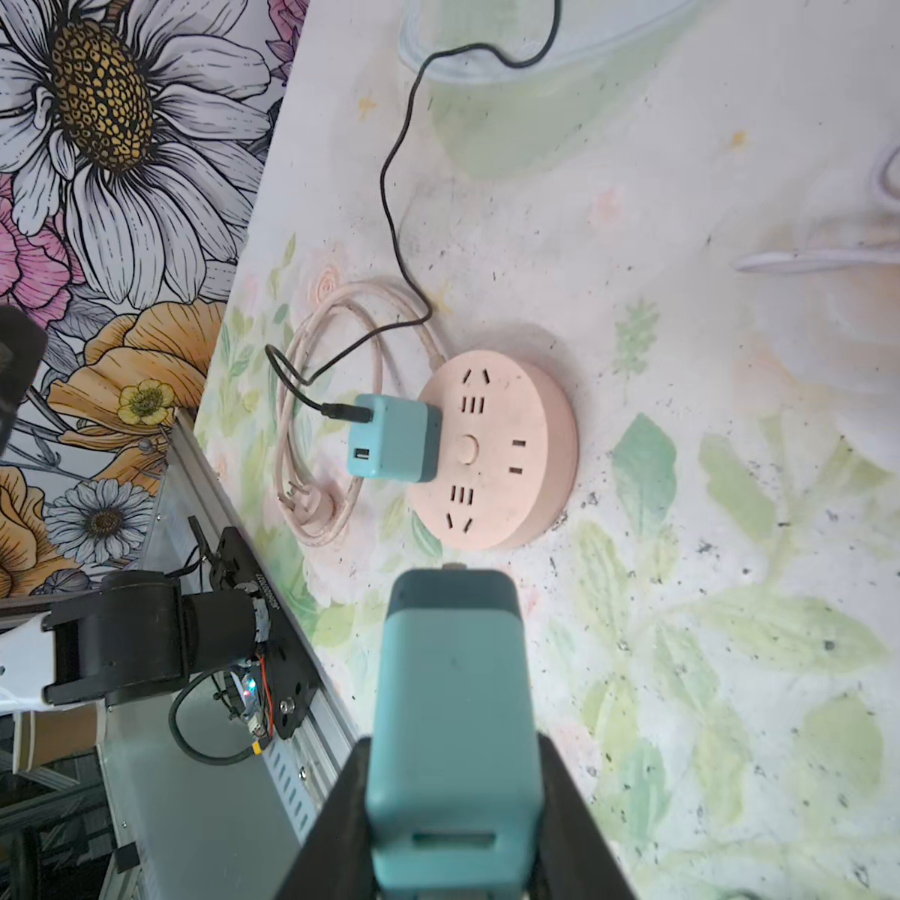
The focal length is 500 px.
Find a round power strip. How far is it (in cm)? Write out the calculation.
Position in the image: (495, 498)
Opposite edges: (439, 446), (576, 462)
Span in the image = √((576 − 439)² + (462 − 446)²) = 138 px
Actual span ≈ 7.5 cm
Distance from the camera = focal length × actual span / span in the image = 500 × 7.5 / 138 = 27.2 cm
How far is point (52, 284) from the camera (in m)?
0.495
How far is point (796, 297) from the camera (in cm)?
19.7
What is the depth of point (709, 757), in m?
0.211
